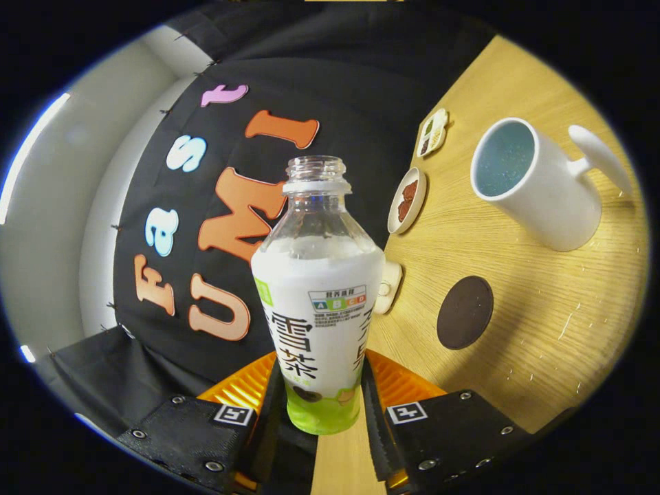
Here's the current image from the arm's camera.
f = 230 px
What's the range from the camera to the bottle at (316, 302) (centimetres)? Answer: 8 cm.
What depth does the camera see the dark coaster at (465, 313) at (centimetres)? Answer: 20 cm.
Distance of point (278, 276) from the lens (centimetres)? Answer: 8 cm.
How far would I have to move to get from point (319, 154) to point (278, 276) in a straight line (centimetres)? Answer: 78 cm.
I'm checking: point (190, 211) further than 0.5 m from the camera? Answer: Yes.
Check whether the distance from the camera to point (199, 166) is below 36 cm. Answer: No.
